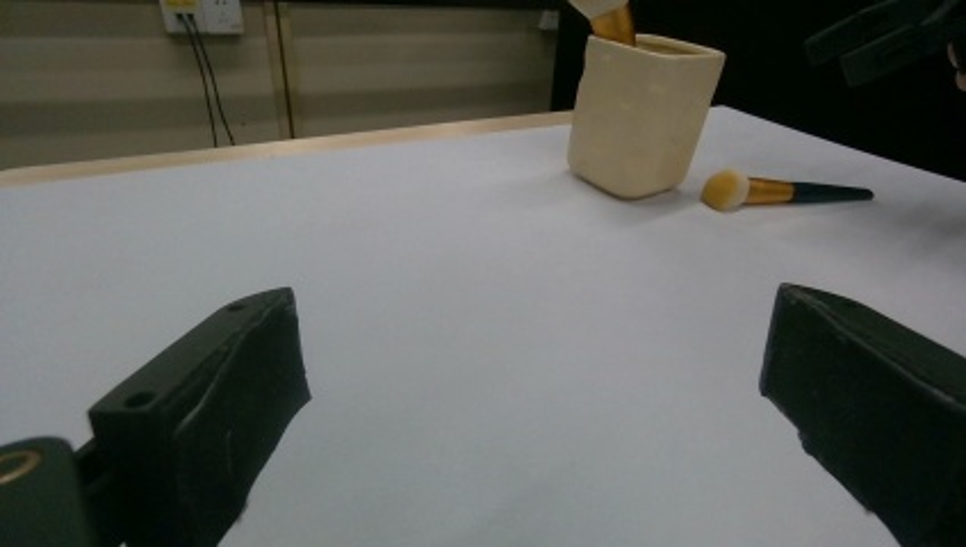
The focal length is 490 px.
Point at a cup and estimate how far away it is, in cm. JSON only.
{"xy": [645, 92], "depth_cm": 33.9}
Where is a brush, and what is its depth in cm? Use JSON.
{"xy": [732, 190], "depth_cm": 38.4}
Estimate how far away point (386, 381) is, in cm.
21.3
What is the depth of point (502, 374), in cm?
22.3
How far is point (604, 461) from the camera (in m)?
0.189
